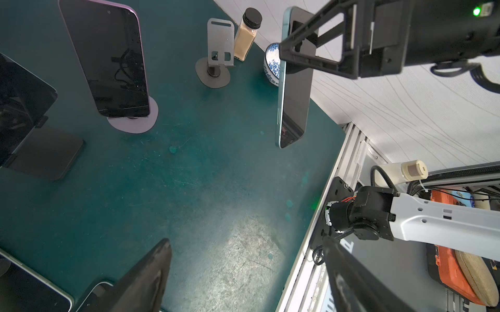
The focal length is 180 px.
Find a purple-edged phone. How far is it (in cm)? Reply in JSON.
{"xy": [101, 23], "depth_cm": 19.8}
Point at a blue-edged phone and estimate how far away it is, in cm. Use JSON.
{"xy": [295, 76], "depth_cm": 20.5}
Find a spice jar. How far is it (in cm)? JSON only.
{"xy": [252, 17], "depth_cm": 38.2}
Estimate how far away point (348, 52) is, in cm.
13.9
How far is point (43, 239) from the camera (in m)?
0.247
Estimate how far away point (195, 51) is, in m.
0.430
